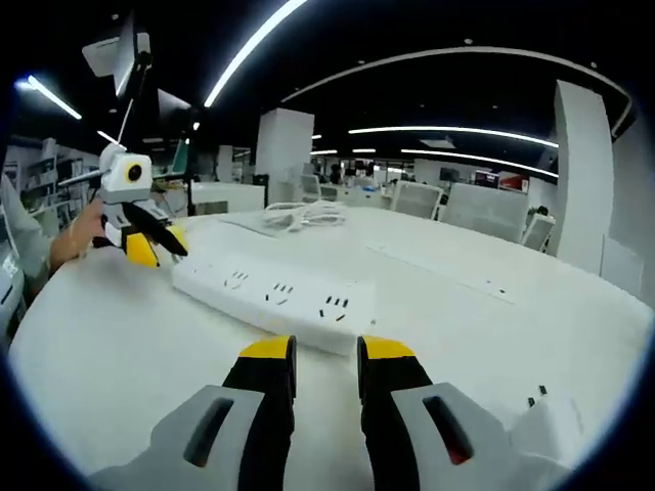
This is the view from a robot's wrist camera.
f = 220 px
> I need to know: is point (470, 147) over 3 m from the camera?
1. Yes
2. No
1
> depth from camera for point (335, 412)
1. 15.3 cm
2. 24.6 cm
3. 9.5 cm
3
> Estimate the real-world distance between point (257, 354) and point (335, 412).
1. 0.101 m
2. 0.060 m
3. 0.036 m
2
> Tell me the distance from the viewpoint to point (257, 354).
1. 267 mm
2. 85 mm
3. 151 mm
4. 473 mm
2
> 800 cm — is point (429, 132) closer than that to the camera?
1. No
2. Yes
2
